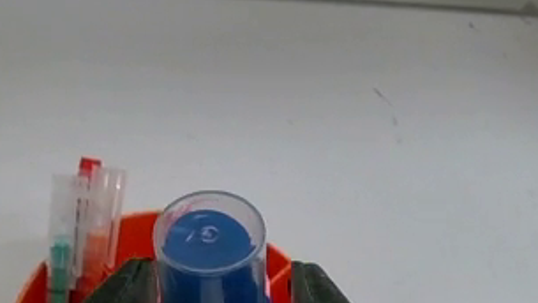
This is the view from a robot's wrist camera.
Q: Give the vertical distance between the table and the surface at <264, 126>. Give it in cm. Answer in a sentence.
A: Its height is 0.0 centimeters.
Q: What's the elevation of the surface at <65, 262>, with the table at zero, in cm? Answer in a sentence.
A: It's 10.0 centimeters up.
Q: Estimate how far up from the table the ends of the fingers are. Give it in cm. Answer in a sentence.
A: I'd estimate 23.3 centimeters.
